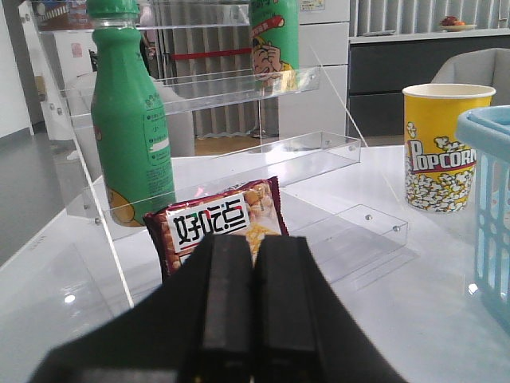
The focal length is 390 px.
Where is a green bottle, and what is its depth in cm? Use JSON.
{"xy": [131, 128], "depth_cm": 34.7}
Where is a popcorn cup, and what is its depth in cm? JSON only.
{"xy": [441, 143], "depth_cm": 54.3}
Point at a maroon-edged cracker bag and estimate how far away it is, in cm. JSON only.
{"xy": [219, 219], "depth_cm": 36.7}
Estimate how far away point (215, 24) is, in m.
0.56
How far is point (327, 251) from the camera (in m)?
0.51
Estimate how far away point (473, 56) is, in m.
1.53
